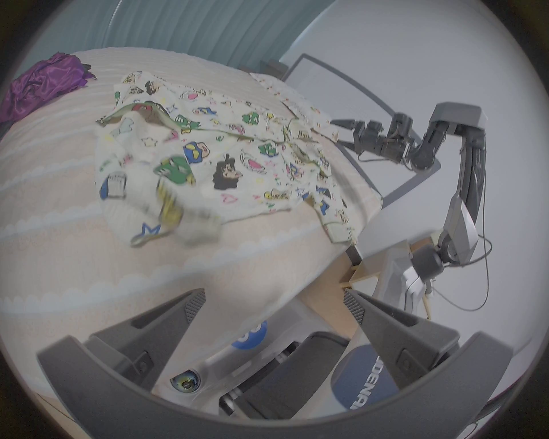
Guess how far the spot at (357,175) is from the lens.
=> 76.9 centimeters or so.
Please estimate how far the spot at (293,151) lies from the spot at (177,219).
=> About 35.4 centimeters apart.
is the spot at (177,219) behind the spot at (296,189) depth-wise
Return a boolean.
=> False
